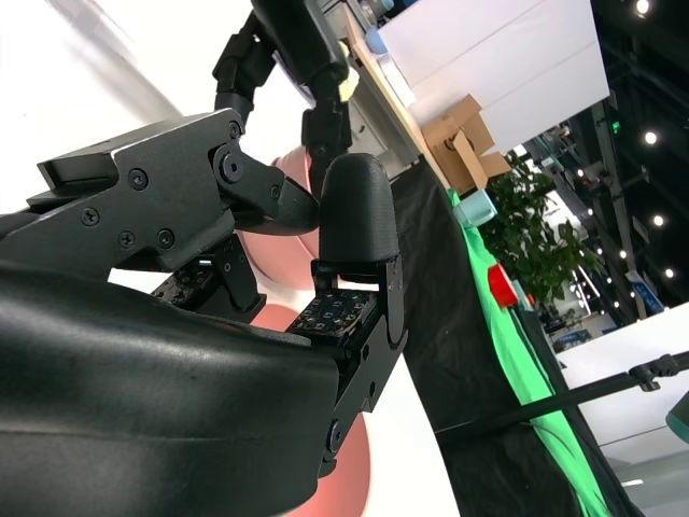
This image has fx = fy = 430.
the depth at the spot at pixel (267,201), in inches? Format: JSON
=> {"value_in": 4.4}
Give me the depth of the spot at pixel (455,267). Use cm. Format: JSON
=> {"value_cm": 96.3}
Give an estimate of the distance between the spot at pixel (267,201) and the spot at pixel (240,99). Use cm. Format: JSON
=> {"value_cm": 26.1}
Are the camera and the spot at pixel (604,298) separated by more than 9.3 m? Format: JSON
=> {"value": false}
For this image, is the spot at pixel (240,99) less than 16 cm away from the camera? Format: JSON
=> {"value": false}
